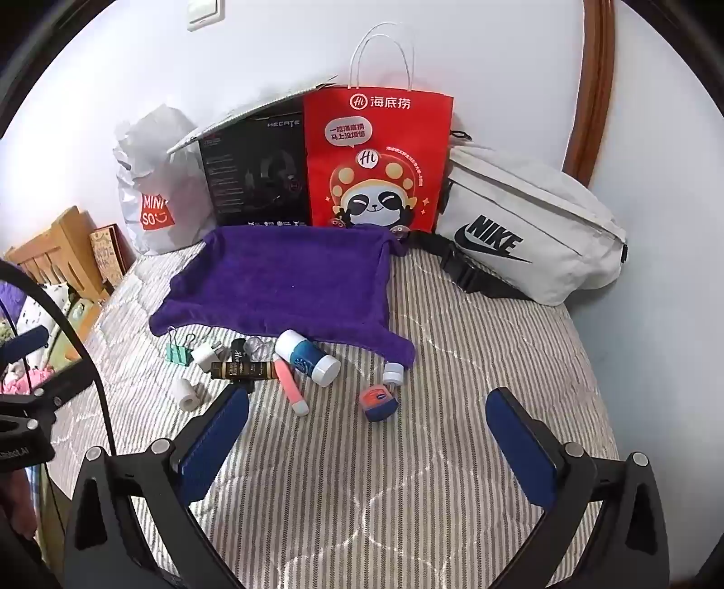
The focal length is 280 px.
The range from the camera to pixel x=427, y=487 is 23.5 cm.
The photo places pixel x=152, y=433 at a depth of 24.5 cm.
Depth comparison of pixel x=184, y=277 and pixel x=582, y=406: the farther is pixel x=184, y=277.
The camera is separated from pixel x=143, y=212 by 39.6 cm.
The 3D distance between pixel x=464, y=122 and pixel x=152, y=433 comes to 72.5 cm.
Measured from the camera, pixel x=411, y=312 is 39.5 cm away.
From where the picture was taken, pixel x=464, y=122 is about 43.7 cm away.
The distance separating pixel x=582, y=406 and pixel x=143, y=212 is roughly 82.3 cm.
